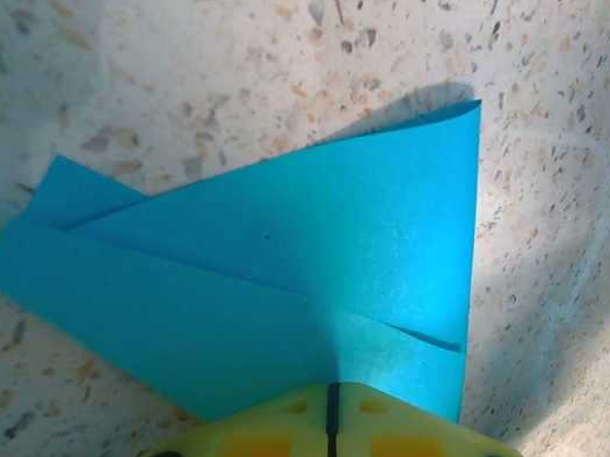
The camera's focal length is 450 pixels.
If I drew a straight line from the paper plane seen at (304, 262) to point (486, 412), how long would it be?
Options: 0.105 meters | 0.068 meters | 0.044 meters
0.105 meters
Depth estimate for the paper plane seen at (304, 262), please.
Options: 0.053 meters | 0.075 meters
0.075 meters
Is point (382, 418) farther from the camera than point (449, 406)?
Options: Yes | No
No
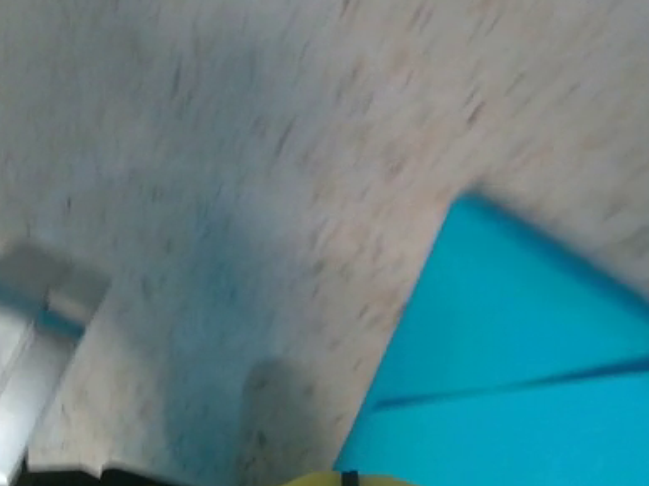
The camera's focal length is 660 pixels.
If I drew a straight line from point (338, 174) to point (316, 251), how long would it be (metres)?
0.022 meters
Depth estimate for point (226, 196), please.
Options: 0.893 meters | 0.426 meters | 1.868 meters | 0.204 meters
0.204 meters
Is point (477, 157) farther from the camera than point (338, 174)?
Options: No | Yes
No
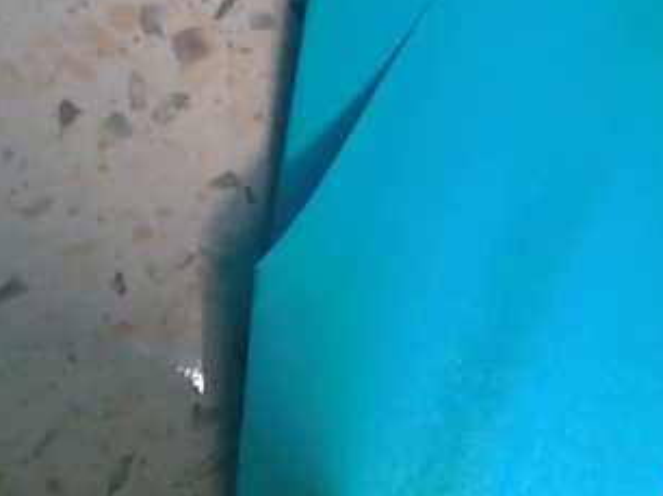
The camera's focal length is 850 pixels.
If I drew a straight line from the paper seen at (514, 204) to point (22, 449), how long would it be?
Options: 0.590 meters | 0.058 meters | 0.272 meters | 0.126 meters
0.058 meters
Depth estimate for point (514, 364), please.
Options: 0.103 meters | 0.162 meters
0.103 meters
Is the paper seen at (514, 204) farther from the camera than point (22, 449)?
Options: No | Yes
Yes
